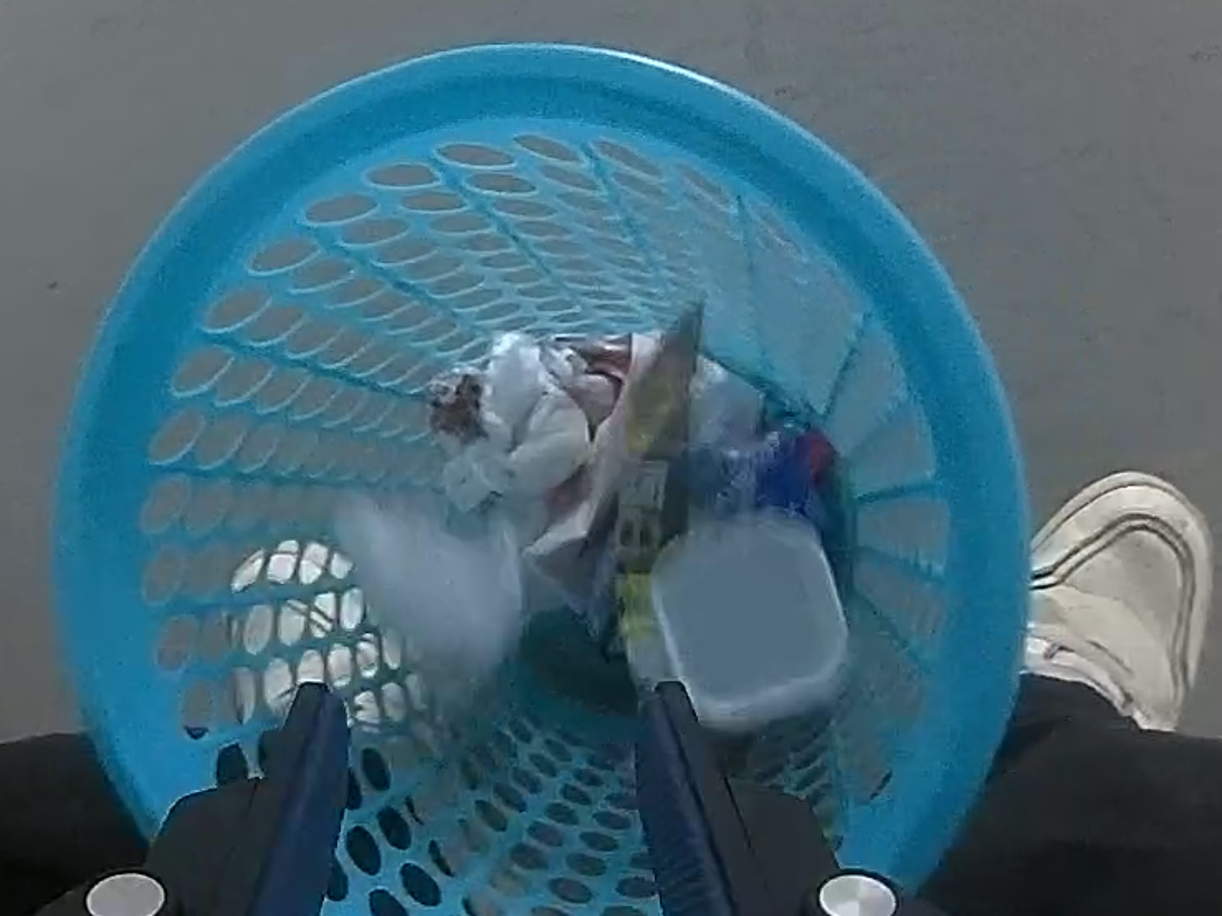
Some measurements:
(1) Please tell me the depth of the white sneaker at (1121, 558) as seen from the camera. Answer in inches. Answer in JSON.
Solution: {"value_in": 14.0}
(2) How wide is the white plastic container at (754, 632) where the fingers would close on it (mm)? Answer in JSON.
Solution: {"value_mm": 63}
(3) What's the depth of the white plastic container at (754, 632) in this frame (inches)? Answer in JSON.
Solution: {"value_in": 13.2}
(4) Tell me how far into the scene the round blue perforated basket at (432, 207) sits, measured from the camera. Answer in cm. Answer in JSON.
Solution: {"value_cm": 31.2}
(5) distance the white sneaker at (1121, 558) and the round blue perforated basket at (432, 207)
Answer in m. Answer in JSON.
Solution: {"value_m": 0.303}
